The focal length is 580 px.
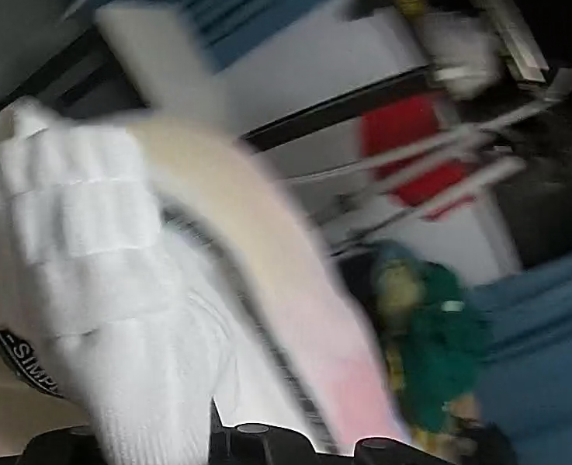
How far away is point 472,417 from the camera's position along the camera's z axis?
71.70 inches

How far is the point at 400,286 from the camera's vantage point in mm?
1668

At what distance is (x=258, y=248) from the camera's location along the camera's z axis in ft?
1.99

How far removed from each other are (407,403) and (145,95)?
1.02 meters

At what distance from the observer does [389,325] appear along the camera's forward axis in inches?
62.68

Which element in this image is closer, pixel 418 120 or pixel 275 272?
pixel 275 272

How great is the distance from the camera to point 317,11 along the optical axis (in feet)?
5.89

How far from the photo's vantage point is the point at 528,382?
1.90m

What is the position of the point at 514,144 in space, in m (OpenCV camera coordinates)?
(0.527, -0.202, 1.243)

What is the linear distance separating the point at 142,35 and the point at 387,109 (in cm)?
62.1

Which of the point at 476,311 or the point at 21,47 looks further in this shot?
the point at 476,311

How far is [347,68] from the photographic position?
1.83 m

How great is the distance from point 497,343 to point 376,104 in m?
1.17

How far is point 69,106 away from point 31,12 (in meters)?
0.40

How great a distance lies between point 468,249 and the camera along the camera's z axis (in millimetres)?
1905

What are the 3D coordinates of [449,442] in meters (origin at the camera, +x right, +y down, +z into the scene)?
(0.521, 0.622, 1.642)
